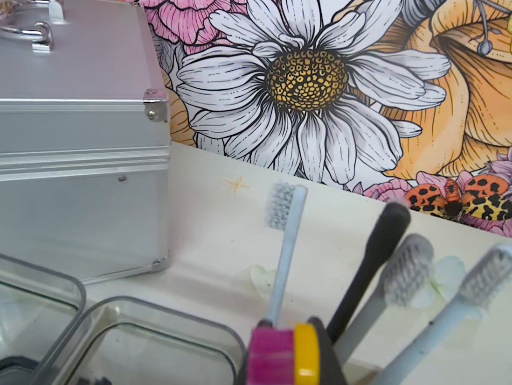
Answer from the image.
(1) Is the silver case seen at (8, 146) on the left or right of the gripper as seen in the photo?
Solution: Left, that's it.
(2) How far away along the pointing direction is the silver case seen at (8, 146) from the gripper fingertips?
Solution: 99 mm more.
